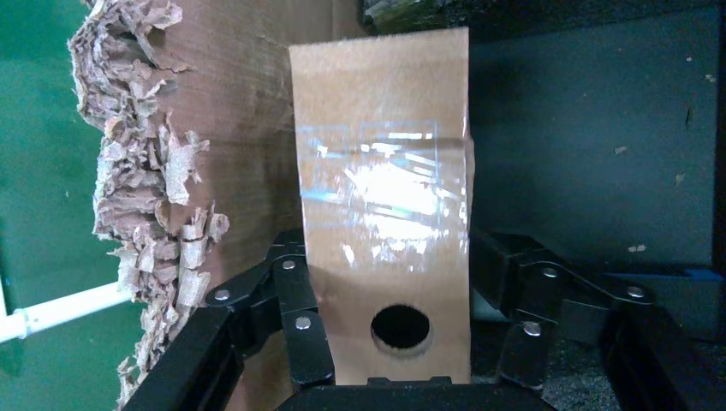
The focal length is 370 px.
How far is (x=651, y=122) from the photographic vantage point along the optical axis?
0.228m
